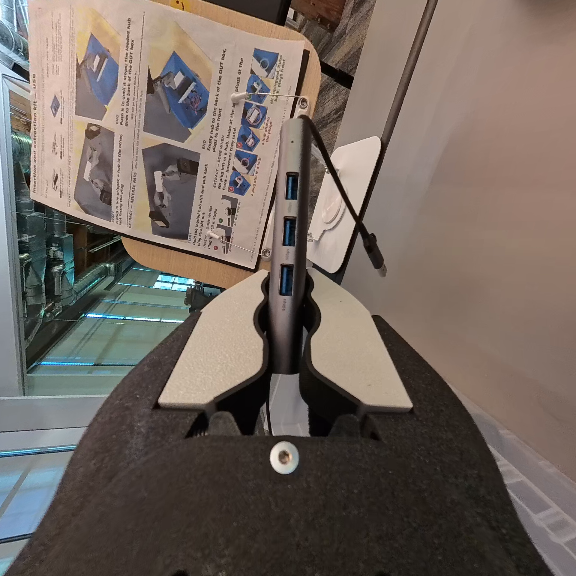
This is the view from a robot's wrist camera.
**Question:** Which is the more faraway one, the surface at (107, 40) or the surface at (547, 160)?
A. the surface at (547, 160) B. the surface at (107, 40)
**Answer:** B. the surface at (107, 40)

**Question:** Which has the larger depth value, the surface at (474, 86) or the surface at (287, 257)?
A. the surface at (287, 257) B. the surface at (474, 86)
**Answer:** B. the surface at (474, 86)

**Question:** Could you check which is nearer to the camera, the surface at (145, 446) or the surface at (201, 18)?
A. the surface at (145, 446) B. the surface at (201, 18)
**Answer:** A. the surface at (145, 446)

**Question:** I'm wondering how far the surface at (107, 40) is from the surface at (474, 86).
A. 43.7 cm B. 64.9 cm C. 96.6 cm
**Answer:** A. 43.7 cm

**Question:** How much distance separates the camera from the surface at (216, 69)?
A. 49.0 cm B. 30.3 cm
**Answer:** B. 30.3 cm

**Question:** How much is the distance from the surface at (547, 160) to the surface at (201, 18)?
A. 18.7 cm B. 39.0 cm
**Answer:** B. 39.0 cm

